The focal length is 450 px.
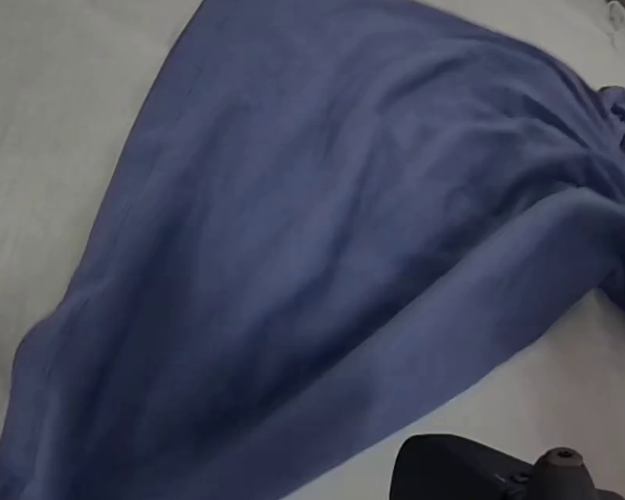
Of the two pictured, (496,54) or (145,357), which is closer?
(145,357)

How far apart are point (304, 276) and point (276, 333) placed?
0.031 meters

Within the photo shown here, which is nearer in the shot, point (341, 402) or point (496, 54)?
point (341, 402)

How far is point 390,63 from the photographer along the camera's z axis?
1.047 ft

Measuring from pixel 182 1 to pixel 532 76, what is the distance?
33.9cm

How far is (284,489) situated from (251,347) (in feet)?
0.191

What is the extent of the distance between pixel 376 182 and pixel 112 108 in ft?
0.497

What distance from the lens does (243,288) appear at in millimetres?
188

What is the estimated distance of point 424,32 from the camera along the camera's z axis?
37.2 cm

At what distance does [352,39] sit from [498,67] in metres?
0.166

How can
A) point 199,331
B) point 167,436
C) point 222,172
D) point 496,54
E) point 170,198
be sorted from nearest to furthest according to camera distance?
point 167,436, point 199,331, point 170,198, point 222,172, point 496,54

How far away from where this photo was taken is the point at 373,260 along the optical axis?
223 millimetres

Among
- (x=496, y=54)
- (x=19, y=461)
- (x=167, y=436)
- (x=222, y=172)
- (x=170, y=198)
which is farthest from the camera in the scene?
(x=496, y=54)

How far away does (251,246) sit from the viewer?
0.201 meters

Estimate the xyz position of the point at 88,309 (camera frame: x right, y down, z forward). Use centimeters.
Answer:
(-8.4, 2.4, 15.3)

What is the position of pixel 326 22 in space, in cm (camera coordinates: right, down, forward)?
(2.0, -17.7, 32.6)

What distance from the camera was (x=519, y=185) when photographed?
301mm

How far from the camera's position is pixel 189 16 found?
27.5cm

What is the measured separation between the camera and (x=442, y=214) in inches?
10.13

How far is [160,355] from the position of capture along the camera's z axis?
162mm

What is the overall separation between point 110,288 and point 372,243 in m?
0.130

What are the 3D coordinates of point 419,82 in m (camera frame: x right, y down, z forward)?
(0.086, -0.122, 0.321)

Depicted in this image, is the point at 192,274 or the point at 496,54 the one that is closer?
the point at 192,274
